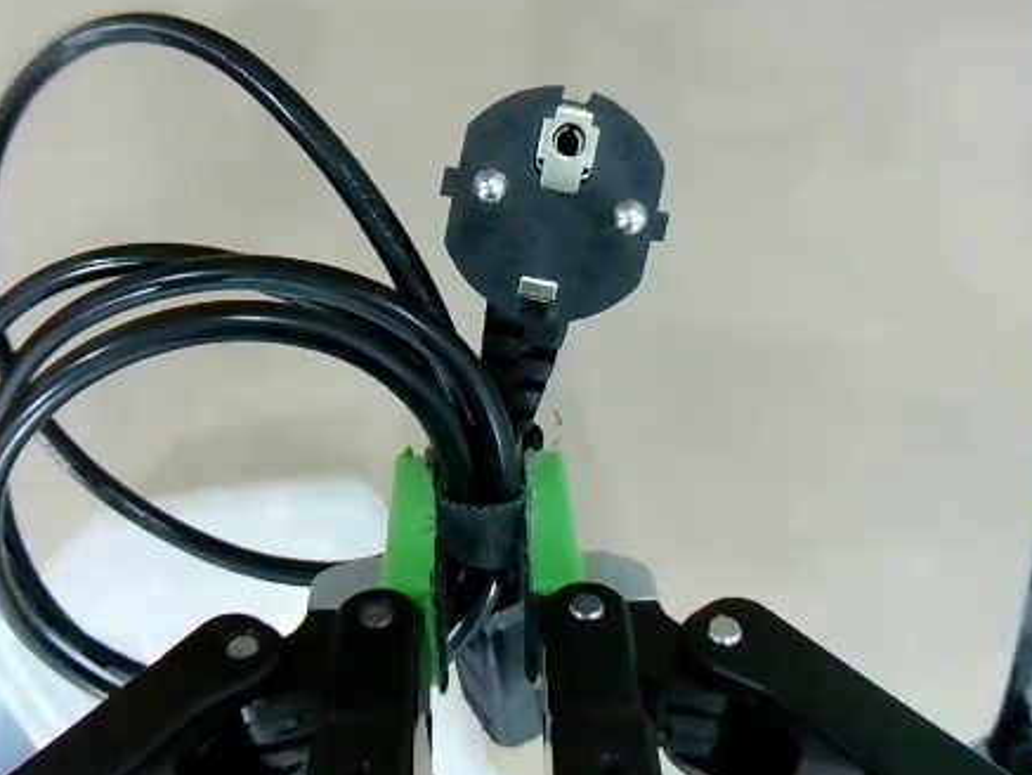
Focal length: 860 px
[request] Does the round two-pin plug surpass 6.6 centimeters in width?
[reply] No.
[request] please estimate depth for the coil
[reply] Around 13.7 centimeters.
